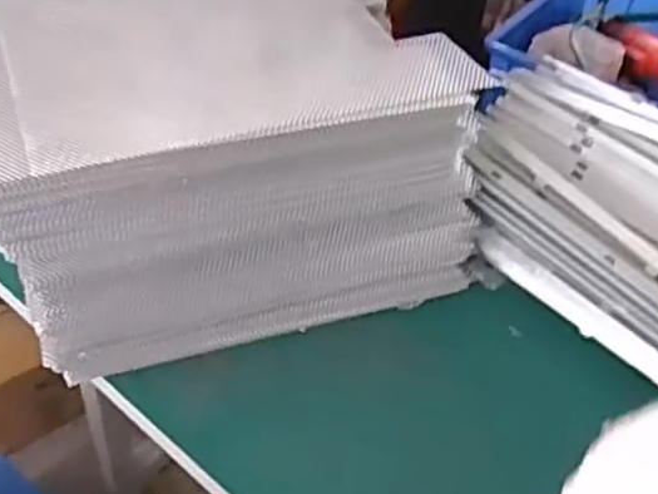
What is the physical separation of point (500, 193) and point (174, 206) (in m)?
0.26

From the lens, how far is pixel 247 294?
62.5cm

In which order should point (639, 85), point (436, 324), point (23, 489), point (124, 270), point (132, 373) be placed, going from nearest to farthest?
point (124, 270)
point (132, 373)
point (436, 324)
point (639, 85)
point (23, 489)

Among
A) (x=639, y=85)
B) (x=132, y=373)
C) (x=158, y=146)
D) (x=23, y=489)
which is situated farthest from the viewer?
(x=23, y=489)

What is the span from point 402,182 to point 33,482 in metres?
1.07

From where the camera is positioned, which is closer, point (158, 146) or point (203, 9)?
point (158, 146)

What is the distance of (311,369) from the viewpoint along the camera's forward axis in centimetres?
67.4

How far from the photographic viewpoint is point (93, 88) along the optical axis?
501 millimetres

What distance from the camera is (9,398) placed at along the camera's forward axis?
1.36 metres

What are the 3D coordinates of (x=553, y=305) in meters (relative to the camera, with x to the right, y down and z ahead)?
(0.183, 0.048, 0.683)

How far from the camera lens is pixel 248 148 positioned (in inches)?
21.46

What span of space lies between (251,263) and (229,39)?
163 millimetres

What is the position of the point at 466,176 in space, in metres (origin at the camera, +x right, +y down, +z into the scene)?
(0.104, -0.054, 0.630)

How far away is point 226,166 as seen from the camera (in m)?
0.54

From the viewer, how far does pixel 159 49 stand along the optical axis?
545 mm

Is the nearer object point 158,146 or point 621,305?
point 158,146

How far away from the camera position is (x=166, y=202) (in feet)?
1.76

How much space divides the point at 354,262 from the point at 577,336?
193mm

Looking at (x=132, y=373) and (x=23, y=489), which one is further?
(x=23, y=489)

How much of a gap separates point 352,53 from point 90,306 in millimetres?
266

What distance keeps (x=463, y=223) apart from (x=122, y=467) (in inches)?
35.05

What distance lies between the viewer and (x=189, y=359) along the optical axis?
25.36 inches

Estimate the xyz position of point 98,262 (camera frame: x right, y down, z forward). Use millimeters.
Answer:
(-157, 11, 549)
